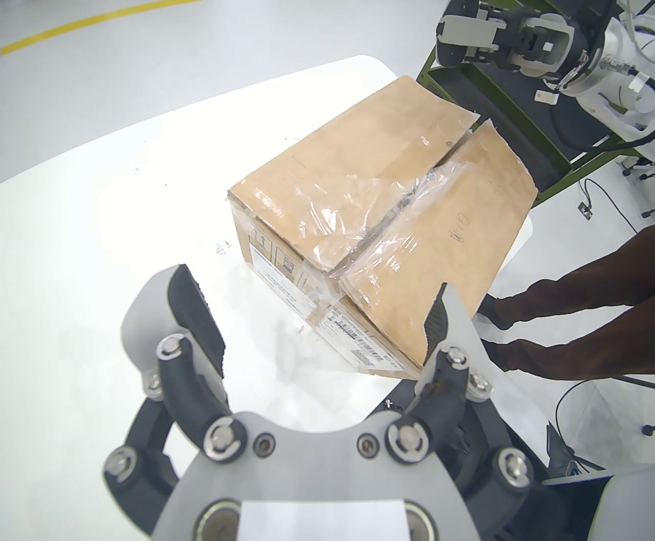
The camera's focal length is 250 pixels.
### Find the depth of the spot at column 172, row 245. Measure in cm. Just the number.
35.4

### Which is the more faraway one, the spot at column 236, row 329 or the spot at column 180, row 317?
spot at column 236, row 329

### Estimate the camera's range to the spot at column 286, row 225. Measure in cm. Just the number.
21.3

### Work out which of the spot at column 115, row 390 and the spot at column 234, row 494 is closer to the camera.
spot at column 234, row 494

### Say how far the spot at column 115, row 390 is from the spot at column 236, row 329. Measure in cm. Just the number.
15.7

### Tell me the distance from the camera to the spot at column 514, row 172. Measure in cm. Just the number.
30.2

### Compute the norm of the vector from the spot at column 514, row 172 to the spot at column 234, row 494. Measure in cm. Just the number.
41.0

